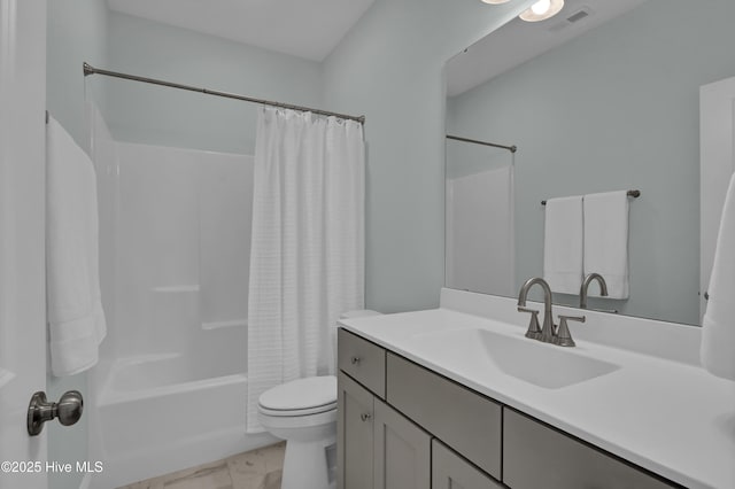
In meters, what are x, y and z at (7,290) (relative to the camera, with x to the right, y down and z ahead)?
(-0.45, 0.06, 0.45)

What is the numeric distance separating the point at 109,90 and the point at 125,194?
68cm

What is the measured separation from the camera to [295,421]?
5.02 ft

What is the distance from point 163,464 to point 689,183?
2.41 metres

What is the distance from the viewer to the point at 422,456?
3.09ft

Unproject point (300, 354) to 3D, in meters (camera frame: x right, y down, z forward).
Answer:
(-0.38, 0.62, 2.05)

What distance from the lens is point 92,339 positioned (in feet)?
3.67

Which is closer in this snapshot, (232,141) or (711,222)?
(711,222)

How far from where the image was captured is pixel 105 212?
2.26 meters

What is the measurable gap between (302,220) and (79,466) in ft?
4.79

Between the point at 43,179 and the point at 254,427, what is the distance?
1.81 metres

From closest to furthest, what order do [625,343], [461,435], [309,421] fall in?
[461,435], [625,343], [309,421]

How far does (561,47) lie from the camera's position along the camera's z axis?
1232mm

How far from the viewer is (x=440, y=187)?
173 centimetres

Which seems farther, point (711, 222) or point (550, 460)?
point (711, 222)

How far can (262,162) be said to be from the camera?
6.44 ft

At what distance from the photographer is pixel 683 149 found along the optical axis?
93 cm

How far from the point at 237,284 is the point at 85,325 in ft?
5.76

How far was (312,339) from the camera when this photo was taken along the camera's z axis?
206cm

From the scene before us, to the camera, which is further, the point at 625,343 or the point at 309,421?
the point at 309,421

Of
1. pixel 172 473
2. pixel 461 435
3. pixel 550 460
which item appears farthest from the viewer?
pixel 172 473

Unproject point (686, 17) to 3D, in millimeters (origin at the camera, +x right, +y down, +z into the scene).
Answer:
(823, -586, 934)

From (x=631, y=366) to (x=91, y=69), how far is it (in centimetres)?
233
